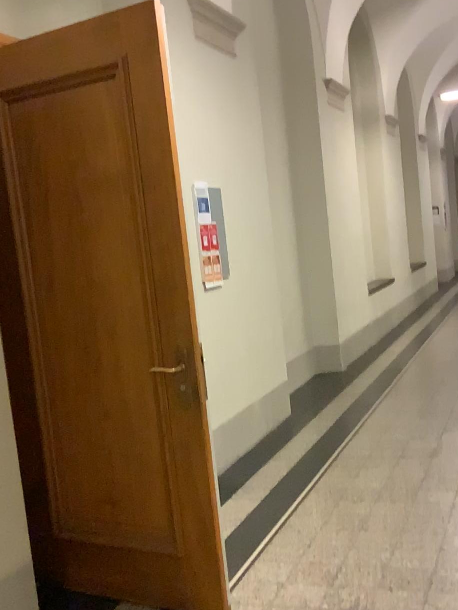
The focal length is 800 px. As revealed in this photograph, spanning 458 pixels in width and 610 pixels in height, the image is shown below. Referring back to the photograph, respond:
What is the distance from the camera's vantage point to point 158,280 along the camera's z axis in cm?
306

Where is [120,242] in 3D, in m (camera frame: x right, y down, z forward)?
(-0.43, -0.24, 3.16)

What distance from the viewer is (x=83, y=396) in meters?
3.40

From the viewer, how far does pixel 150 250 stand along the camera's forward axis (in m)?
3.06

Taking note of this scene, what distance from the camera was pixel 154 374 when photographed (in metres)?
3.14

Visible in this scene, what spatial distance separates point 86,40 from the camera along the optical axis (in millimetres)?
3109

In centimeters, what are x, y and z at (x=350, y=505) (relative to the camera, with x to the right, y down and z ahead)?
(63, 104, 411)

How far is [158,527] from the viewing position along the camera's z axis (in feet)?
10.7

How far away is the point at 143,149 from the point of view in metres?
3.01

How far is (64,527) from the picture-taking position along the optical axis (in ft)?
11.7

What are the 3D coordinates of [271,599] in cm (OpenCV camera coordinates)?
(17, 119, 319)

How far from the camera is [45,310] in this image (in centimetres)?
346
